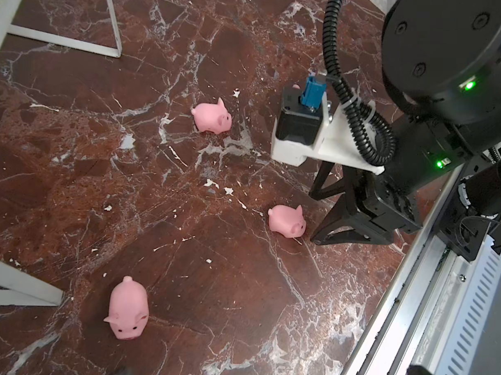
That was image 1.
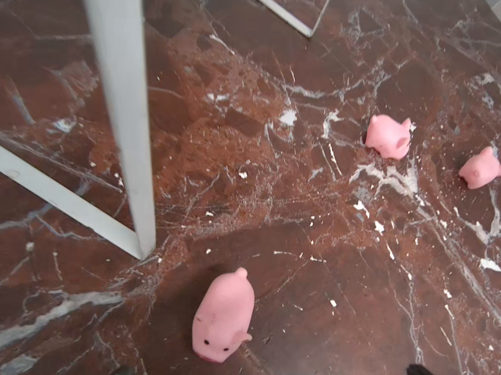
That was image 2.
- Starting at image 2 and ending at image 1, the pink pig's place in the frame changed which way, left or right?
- Left.
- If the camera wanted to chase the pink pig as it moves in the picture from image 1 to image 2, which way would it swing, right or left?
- Right.
